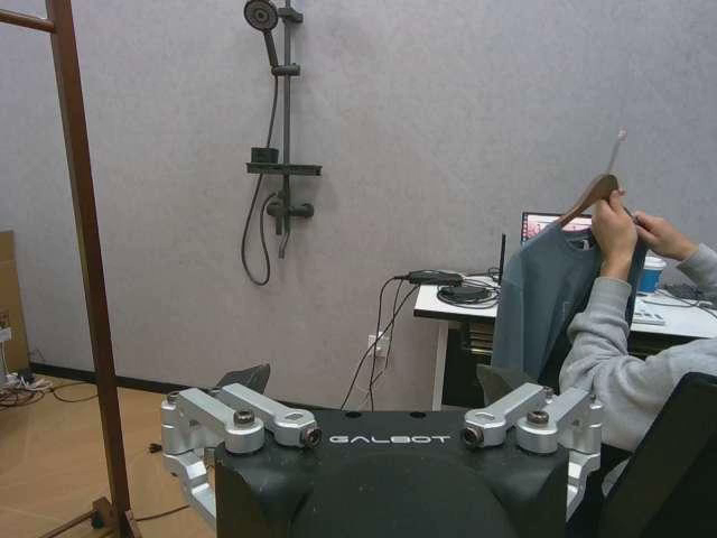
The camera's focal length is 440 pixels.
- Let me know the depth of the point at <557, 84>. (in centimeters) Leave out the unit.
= 152.1
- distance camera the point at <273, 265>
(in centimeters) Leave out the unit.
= 190.8
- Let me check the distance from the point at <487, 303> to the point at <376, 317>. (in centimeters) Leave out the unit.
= 63.1
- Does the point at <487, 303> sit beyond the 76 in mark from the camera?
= No
